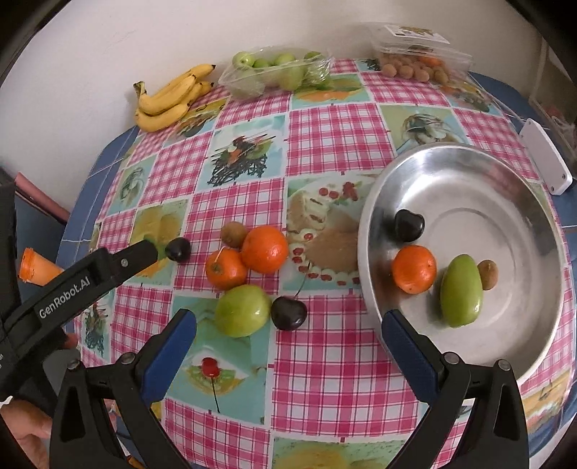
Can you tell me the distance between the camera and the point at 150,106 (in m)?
0.338

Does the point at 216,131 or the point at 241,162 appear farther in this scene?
the point at 216,131

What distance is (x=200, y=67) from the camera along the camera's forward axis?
32.2 centimetres

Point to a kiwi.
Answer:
(488, 270)

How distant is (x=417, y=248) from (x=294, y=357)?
0.423 ft

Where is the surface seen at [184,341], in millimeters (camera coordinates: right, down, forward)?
(-48, 44, 89)

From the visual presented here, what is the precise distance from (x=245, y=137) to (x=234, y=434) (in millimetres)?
351

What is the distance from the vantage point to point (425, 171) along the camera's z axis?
0.175m

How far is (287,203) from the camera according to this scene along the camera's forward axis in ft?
0.718

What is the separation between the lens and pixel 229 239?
19.8 centimetres

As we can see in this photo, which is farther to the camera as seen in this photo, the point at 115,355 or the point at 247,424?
the point at 115,355

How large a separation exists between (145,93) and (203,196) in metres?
0.392

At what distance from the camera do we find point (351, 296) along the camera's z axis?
0.172 metres

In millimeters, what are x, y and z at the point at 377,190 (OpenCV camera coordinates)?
(72, -46, 163)

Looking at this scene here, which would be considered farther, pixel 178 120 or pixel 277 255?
pixel 178 120

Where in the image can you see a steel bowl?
[512, 173]

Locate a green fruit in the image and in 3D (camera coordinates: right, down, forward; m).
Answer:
[462, 290], at (0.125, 0.031, 0.119)

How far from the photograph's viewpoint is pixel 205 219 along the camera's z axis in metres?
0.241

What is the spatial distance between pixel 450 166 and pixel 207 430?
1.179ft

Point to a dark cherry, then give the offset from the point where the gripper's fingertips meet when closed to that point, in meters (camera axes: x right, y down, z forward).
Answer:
(408, 224), offset (0.097, -0.055, 0.030)

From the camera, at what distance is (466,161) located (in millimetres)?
159
